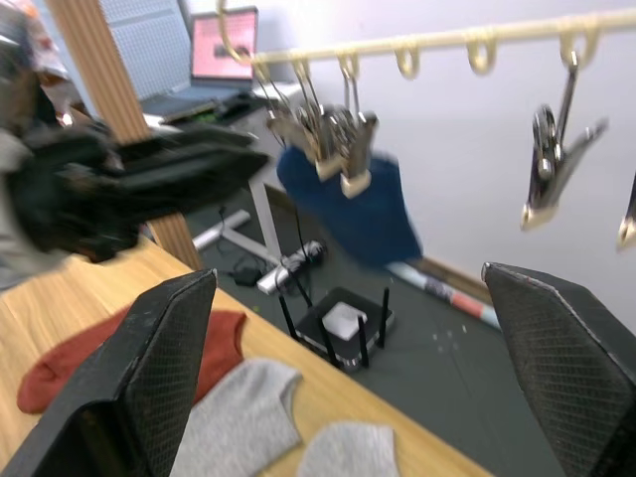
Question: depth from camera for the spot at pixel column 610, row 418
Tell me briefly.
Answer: It's about 6.1 cm away.

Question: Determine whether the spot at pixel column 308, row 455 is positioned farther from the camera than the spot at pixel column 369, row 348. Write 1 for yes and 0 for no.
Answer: 0

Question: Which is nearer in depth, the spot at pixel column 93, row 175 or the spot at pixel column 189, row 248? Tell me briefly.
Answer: It looks like the spot at pixel column 93, row 175 is nearer.

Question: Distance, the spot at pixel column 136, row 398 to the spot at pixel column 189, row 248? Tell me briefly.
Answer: Looks like 53.3 cm.

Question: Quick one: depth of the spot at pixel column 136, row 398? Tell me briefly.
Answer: I'd estimate 6.1 cm.

